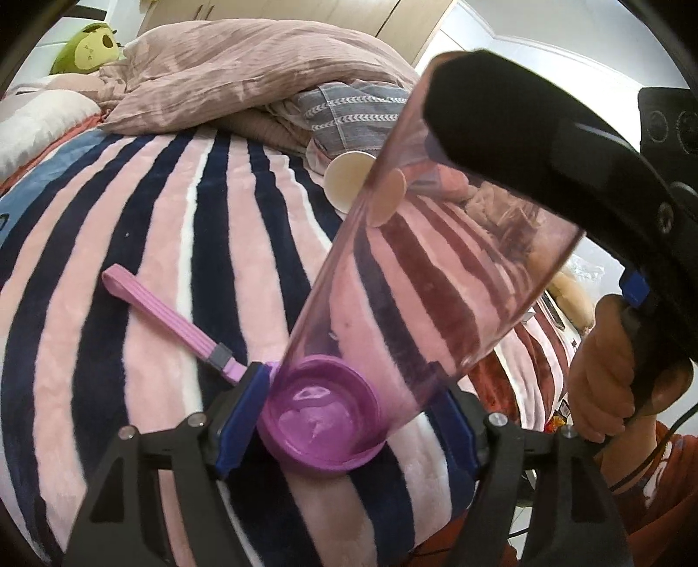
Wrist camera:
**Question:** Give me the direct distance from the spot at column 302, row 256 to the pink strap at column 166, row 323.
**Answer:** 13.3 centimetres.

**Question:** From where this photo was taken, how far away is the pink strap at column 166, row 323?
**Answer:** 12.2 centimetres.

**Question:** which of the spot at column 219, row 99 and the spot at column 295, row 394 does the camera see from farther away
**Answer:** The spot at column 219, row 99.

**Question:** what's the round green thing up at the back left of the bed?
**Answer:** it looks like a green plush toy or cushion with a face on it.

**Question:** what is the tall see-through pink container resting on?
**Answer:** a striped blanket

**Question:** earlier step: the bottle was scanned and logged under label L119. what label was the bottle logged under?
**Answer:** the bottle was logged under label L119.

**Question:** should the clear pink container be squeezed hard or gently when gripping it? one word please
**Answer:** gently

